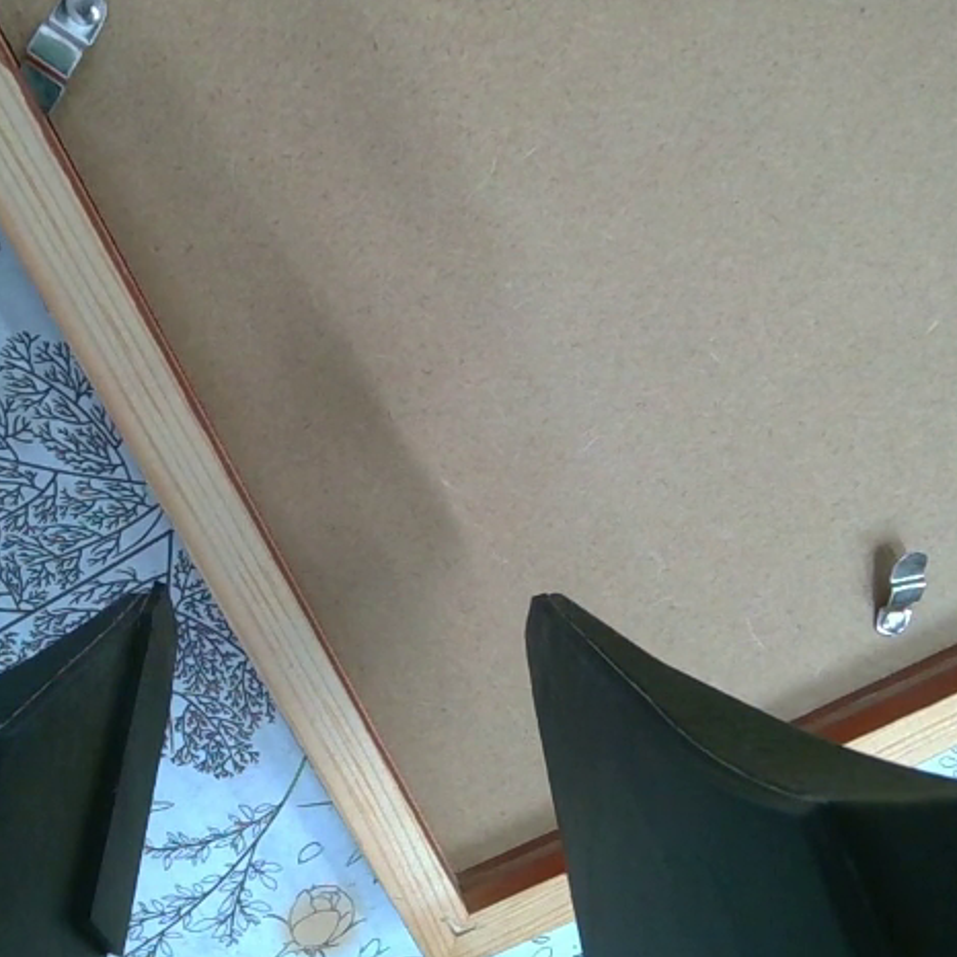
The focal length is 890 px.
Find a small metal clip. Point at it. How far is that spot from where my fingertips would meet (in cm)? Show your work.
Where the fingertips would meet: at (350, 603), depth: about 14.9 cm
Small metal clip: at (912, 565), depth: about 19.3 cm
Forward = object depth - fingertip depth = 19.3 - 14.9 = 4.4 cm
Right of the fingertips: about 12.3 cm
Down from the fingertips: about -0.2 cm
Distance = sqrt(forward^2 + right^2 + down^2) = sqrt(4.4^2 + 12.3^2 + (-0.2)^2) = 13.1 cm
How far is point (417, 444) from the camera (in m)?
0.174
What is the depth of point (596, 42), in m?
0.154
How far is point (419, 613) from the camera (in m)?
0.186
